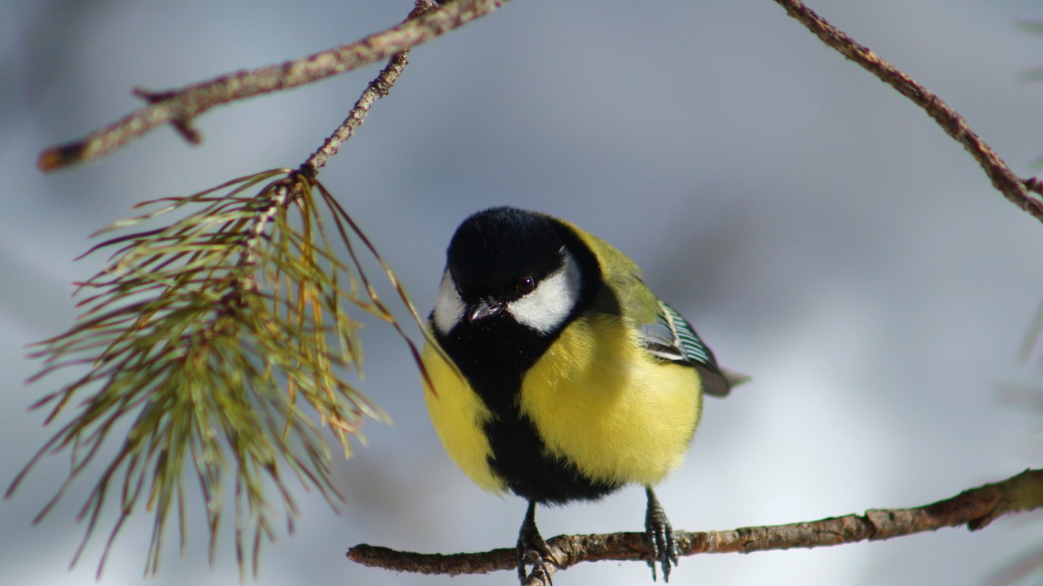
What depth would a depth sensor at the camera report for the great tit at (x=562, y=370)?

266 millimetres.

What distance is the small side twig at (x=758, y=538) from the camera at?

227 millimetres.

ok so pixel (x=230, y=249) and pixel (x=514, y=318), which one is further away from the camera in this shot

Pixel (x=514, y=318).

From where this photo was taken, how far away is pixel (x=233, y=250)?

187 millimetres.

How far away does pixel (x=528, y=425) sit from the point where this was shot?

267 millimetres.

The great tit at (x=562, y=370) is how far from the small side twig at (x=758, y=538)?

61 millimetres.

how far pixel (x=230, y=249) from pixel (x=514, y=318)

96 millimetres.

